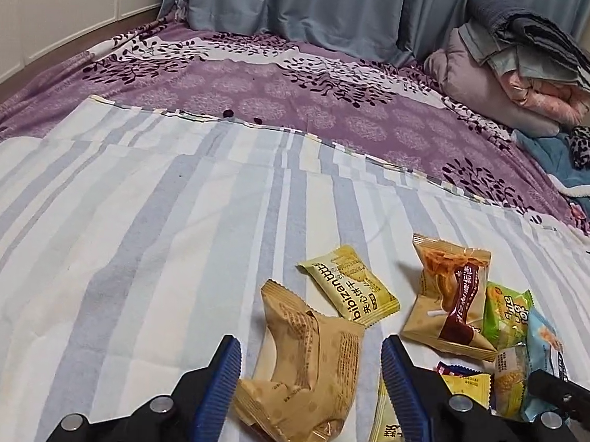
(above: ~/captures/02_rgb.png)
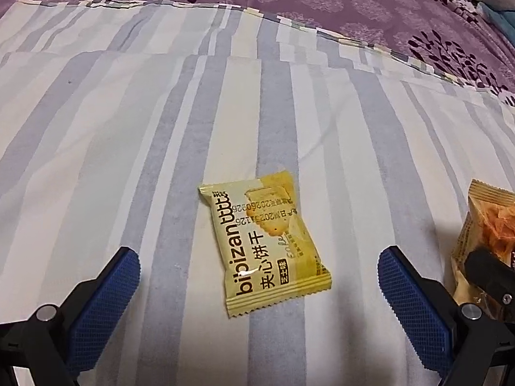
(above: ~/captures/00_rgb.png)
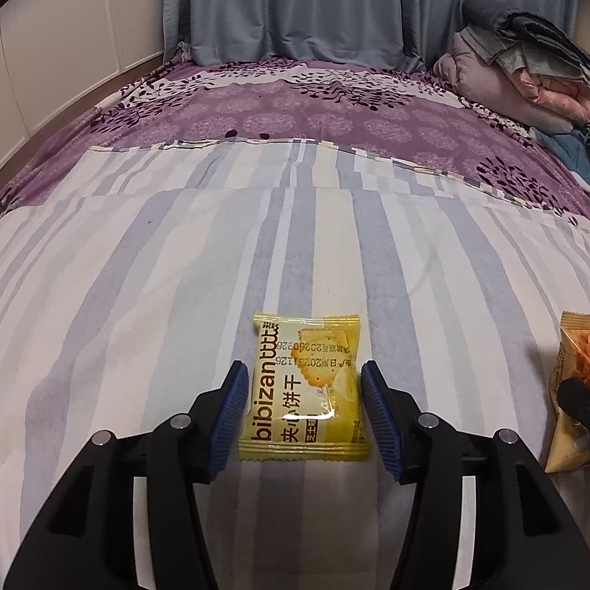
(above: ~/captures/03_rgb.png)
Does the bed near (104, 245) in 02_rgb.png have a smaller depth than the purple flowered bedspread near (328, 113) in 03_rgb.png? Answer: yep
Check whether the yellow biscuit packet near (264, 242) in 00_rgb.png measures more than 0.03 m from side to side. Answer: yep
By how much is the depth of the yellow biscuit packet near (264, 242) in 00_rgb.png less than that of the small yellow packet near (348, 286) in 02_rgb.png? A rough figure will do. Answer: 0.10 m
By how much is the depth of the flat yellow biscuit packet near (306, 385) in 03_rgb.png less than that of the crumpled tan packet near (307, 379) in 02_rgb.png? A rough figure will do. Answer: 0.05 m
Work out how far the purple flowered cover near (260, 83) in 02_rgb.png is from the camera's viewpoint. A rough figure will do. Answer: approximately 0.67 m
